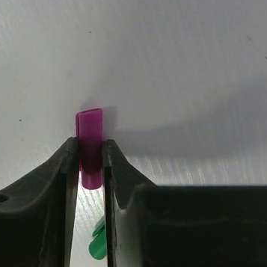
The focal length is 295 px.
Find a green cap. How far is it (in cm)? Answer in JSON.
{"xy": [97, 243], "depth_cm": 16.1}
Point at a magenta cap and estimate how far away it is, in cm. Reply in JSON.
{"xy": [90, 129], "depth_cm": 14.3}
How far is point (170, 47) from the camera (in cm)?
13.2
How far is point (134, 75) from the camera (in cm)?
13.8
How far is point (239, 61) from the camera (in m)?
0.129
